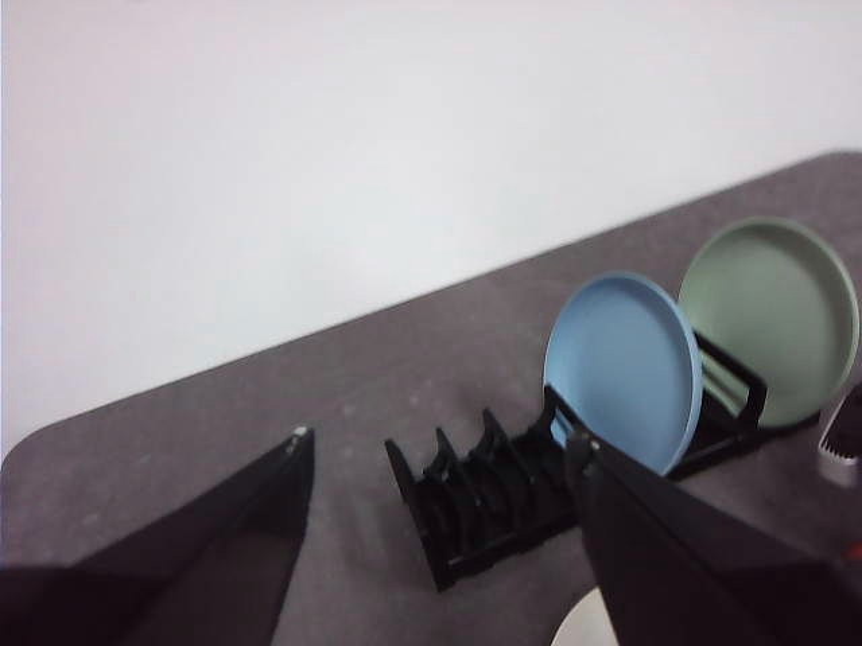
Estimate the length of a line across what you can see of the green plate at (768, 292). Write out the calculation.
True size ≈ 18.3 cm
Opposite edges: (722, 230), (835, 390)
Size in pixels = √((835 - 722)² + (390 - 230)²) = 196 px
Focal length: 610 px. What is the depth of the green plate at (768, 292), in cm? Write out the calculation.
Depth = focal length × true size / size in pixels = 610 × 18.3 / 196 = 57.0 cm
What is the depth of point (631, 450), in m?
0.554
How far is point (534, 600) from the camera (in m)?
0.515
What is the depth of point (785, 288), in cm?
59.1
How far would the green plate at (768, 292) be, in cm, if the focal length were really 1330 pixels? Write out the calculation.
Depth = focal length × true size / size in pixels = 1330 × 18.3 / 196 = 124.2 cm
